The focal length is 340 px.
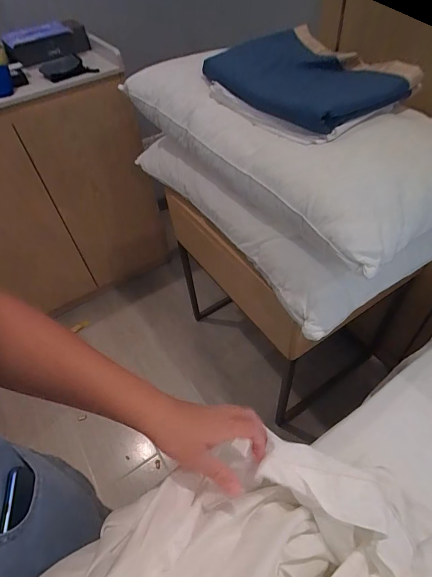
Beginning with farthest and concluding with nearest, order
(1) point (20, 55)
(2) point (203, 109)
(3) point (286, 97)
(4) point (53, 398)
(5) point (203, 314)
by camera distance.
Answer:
(5) point (203, 314), (1) point (20, 55), (2) point (203, 109), (3) point (286, 97), (4) point (53, 398)

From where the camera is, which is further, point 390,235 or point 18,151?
point 18,151

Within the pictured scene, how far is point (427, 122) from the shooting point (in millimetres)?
592

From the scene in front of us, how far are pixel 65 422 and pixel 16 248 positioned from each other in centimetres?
62.1

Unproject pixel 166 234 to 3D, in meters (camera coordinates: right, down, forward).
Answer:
(-0.201, -0.219, 1.391)

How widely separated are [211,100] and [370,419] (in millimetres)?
657

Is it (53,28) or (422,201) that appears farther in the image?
(53,28)

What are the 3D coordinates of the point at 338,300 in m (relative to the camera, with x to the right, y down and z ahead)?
(0.198, 0.020, 0.556)

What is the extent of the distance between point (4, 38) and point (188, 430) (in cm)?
119.9

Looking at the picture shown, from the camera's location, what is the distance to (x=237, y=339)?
52.44 inches

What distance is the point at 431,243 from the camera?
2.024 feet

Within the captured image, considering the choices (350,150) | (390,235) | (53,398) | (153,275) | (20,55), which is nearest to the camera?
(53,398)

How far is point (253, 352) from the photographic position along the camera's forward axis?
4.222 ft

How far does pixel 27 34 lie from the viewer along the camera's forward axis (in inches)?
42.01

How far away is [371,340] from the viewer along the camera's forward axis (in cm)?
118.6

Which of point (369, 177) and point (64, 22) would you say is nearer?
point (369, 177)

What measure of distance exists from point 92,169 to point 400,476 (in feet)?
3.583

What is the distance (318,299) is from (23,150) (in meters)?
0.921

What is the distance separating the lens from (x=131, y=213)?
1.261 metres

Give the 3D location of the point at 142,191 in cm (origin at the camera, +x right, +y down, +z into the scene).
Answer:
(-25.6, -33.7, 119.6)

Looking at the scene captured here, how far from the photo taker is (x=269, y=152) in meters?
0.576

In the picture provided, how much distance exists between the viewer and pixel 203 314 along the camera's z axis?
1.399m

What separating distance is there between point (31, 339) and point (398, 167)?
1.714 ft
